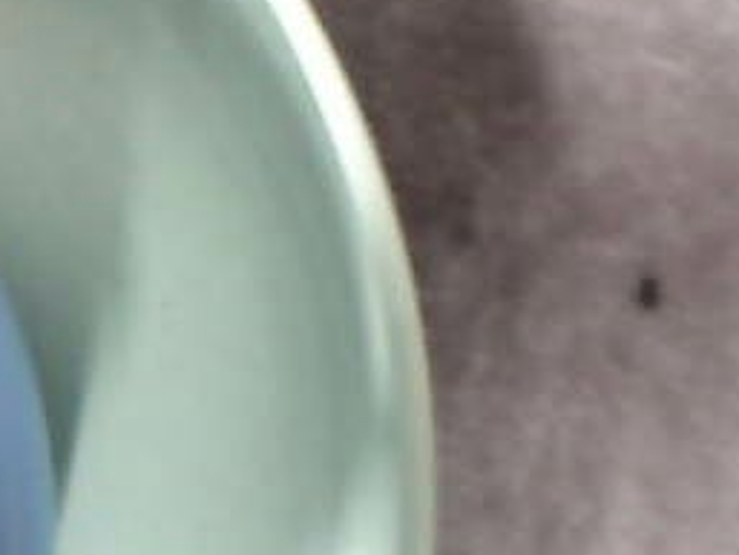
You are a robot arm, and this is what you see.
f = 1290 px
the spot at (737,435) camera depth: 14.1 cm
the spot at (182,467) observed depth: 16.9 cm
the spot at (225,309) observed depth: 16.7 cm
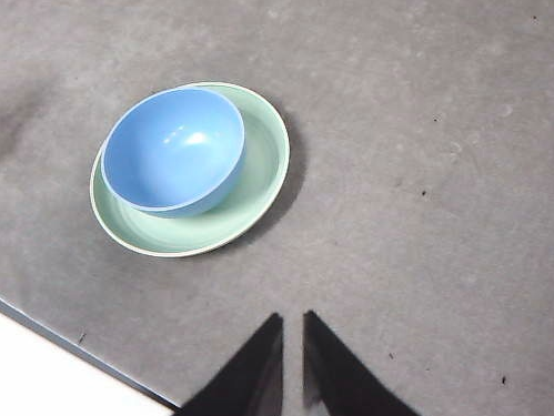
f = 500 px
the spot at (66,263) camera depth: 49.1 cm
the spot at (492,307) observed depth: 39.0 cm
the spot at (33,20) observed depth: 68.6 cm
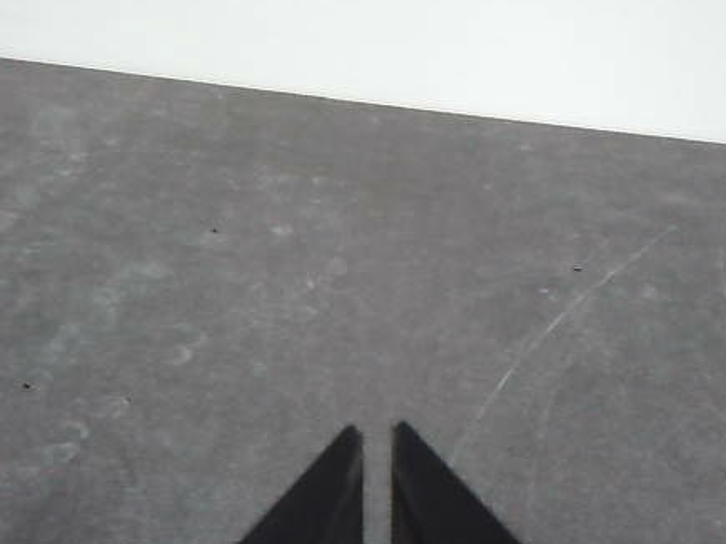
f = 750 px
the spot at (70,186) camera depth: 48.9 cm
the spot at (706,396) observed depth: 37.1 cm
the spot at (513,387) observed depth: 36.0 cm
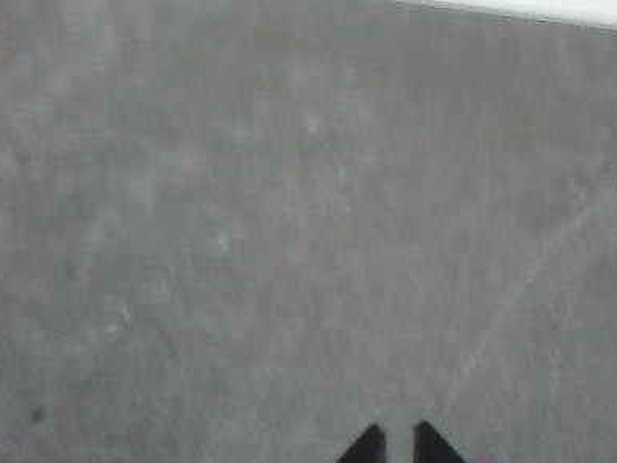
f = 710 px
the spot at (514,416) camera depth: 26.8 cm
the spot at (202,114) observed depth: 46.1 cm
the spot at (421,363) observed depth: 29.0 cm
